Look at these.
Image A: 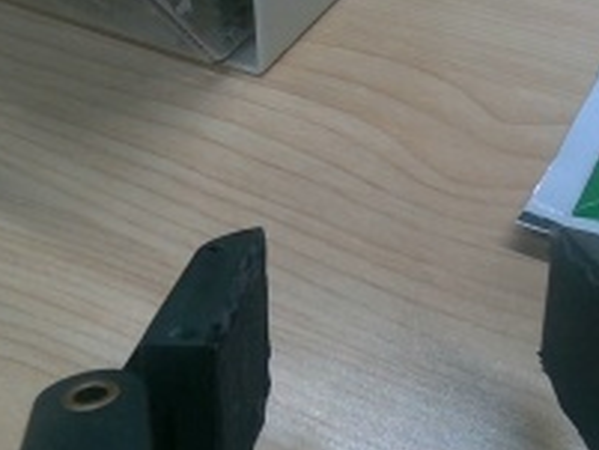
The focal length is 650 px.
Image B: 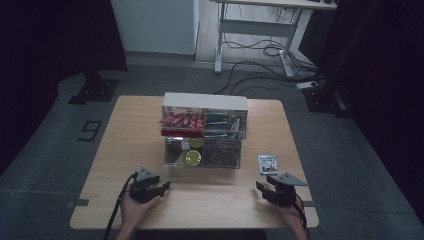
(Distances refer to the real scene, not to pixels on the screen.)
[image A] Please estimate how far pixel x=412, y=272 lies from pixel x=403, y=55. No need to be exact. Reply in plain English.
Straight-line distance, pixel x=412, y=272 to pixel x=403, y=55: 77 mm.
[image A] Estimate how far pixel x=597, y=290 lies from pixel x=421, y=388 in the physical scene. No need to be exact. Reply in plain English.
A string stretched from pixel x=421, y=388 to pixel x=597, y=290 would measure 52 mm.
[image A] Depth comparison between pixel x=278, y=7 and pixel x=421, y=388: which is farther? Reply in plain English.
Of pixel x=278, y=7 and pixel x=421, y=388, the camera is farther from pixel x=278, y=7.
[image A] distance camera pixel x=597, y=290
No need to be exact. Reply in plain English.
From where the picture was taken, pixel x=597, y=290 is about 80 mm away.
